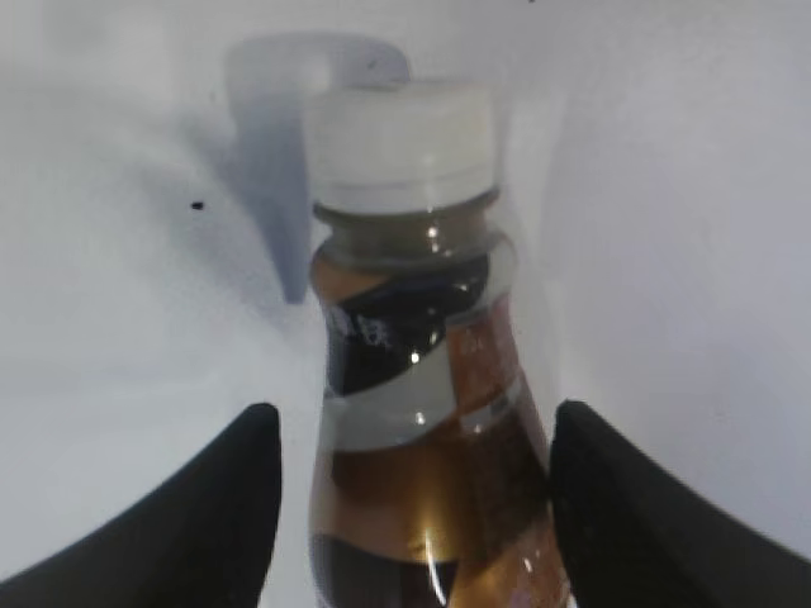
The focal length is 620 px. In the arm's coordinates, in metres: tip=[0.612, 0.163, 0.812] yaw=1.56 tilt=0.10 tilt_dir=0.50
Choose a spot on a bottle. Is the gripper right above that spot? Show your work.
Bottle: at (428, 506)
Going straight down, the gripper lands at: (417, 447)
Gap right in the image ≈ 0.000 m
Gap up in the image ≈ 0.003 m
Image right, in the arm's axes = (cos(yaw), sin(yaw)) = (cos(1.56), sin(1.56)) = (0.011, 1.000)
Image up, in the arm's axes = (-sin(yaw), cos(yaw)) = (-1.000, 0.011)
Move = gap right · image right + gap up · image up = 0.000 · (0.011, 1.000) + 0.003 · (-1.000, 0.011) = (-0.003, 0.000) m
Goal = tip + move = (0.612, 0.163) + (-0.003, 0.000) = (0.609, 0.163) m
Length of the move = √((-0.003)² + 0.000²) = 0.003 m
Lined up (within 0.02 m)? 0.003 < 0.02, so yes
